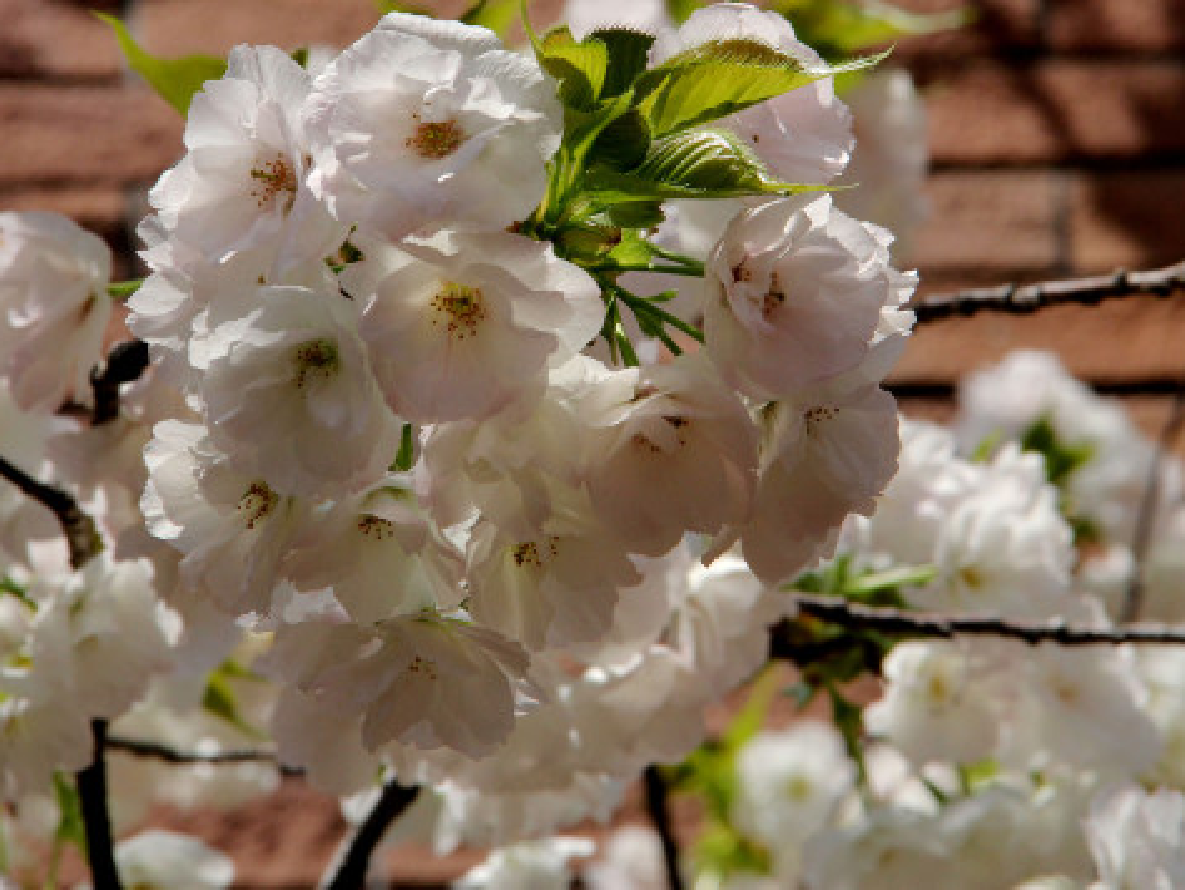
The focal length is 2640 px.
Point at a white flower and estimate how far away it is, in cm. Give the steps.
Pixel: (409, 678)
Opposite edges: (271, 653), (517, 698)
Apparent span = √((517 - 271)² + (698 - 653)²) = 250 px
True span ≈ 5.1 cm
Depth = focal length · true span / apparent span = 2640 · 5.1 / 250 = 53.9 cm
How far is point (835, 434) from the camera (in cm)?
50.9
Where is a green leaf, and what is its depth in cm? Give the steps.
Pixel: (725, 81)
Opposite edges: (637, 101), (880, 56)
Apparent span = √((880 - 637)² + (101 - 56)²) = 247 px
True span ≈ 4.8 cm
Depth = focal length · true span / apparent span = 2640 · 4.8 / 247 = 51.3 cm
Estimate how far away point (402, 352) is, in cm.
49.0
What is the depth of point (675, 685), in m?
0.647
